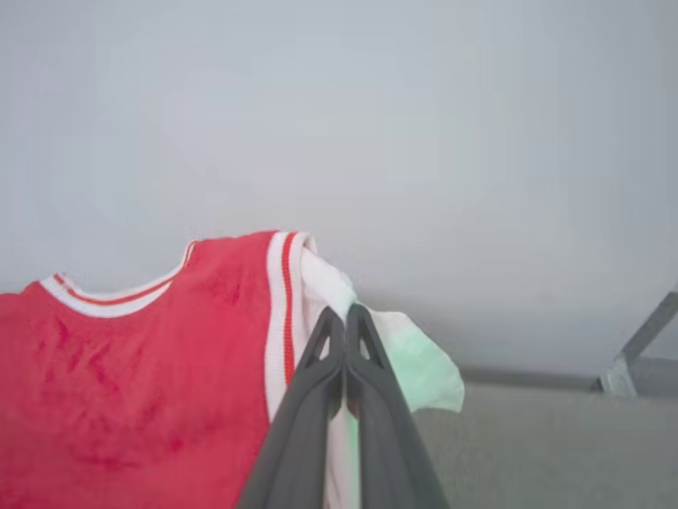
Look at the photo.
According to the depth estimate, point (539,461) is 0.25 meters from the camera.
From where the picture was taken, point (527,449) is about 0.25 meters away.
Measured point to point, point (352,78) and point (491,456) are 0.28 meters apart.
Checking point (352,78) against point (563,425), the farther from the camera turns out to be point (563,425).
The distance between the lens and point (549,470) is 0.24 meters.
